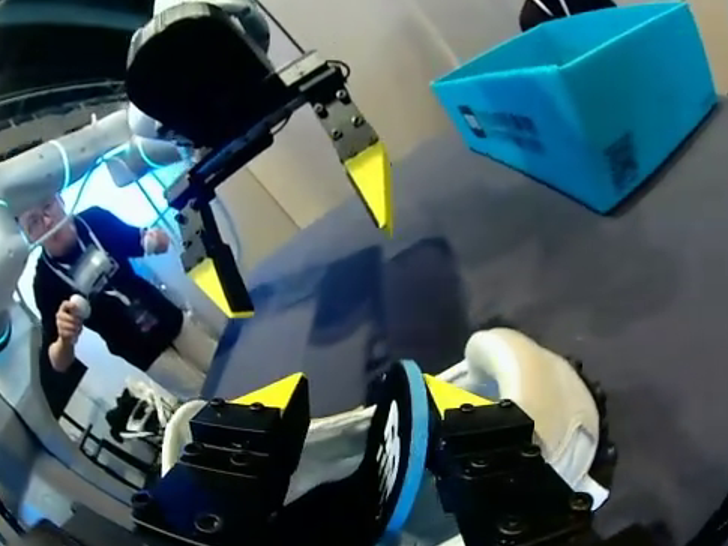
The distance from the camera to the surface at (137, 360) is 102.2 cm.
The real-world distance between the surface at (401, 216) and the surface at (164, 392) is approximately 227.4 cm.
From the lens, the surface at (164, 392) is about 187.5 cm away.
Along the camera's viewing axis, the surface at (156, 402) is 176.0 cm out.
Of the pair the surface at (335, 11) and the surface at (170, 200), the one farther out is the surface at (335, 11).
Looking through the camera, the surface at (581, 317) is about 18.8 cm away.
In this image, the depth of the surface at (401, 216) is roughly 50.9 cm.
